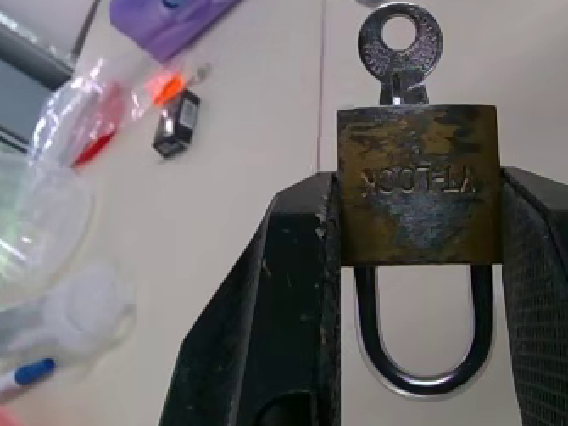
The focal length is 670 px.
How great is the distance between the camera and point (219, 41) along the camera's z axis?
1.652 feet

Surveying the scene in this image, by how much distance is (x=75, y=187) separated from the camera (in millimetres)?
537

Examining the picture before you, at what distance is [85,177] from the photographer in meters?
0.57

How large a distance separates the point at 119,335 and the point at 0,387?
0.368 ft

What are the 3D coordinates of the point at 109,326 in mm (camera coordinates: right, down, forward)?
(-104, 67, 424)

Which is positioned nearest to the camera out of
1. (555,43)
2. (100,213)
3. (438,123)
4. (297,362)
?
(297,362)

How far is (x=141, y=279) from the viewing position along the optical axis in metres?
0.43

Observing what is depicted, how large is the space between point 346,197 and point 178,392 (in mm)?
41

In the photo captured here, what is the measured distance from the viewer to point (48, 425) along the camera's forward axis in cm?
43.6

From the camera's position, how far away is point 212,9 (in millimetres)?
513

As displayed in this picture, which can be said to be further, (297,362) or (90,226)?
(90,226)

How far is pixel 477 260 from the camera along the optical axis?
9.4cm

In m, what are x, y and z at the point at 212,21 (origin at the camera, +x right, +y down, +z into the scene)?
(-0.056, -0.152, 0.524)

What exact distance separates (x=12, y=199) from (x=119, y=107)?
130mm

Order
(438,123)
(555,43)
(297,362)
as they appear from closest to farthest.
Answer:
(297,362)
(438,123)
(555,43)

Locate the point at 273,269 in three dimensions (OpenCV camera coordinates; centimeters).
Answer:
(-0.1, 0.6, 7.2)

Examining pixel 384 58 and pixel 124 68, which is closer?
pixel 384 58

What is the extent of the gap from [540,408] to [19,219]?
18.66 inches

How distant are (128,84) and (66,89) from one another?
0.12 m

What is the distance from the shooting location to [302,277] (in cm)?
7.1

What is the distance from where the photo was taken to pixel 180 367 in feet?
0.22

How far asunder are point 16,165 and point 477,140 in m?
0.48

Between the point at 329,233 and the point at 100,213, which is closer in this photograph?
the point at 329,233
